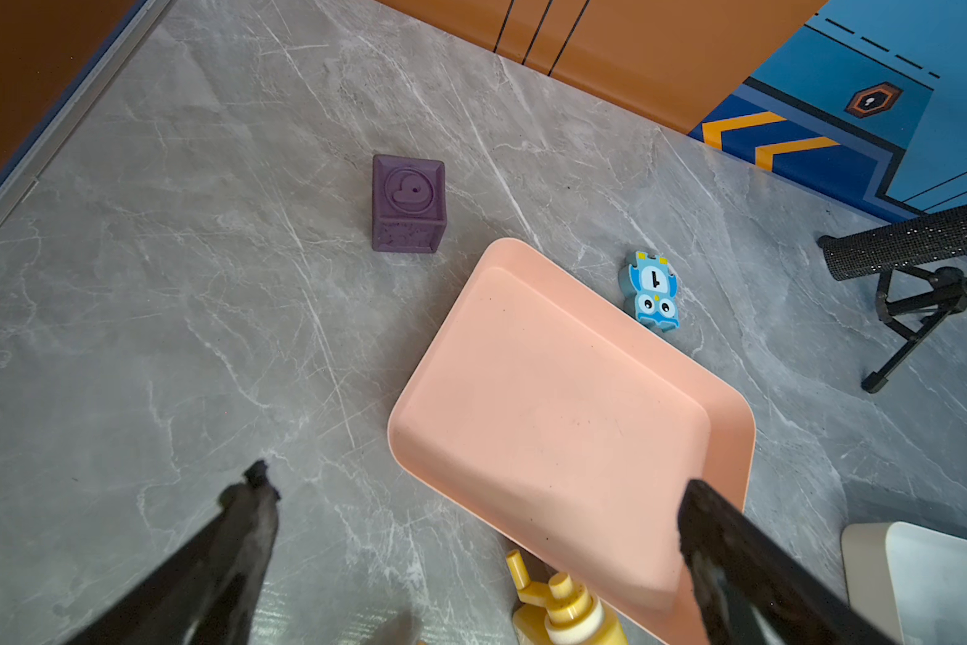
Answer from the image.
- fingertips nearer the small blue cartoon toy or the purple cube: The purple cube
- lateral correction for the pink tray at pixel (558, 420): Right
- axial distance tip to the pink tray: 19.0 centimeters
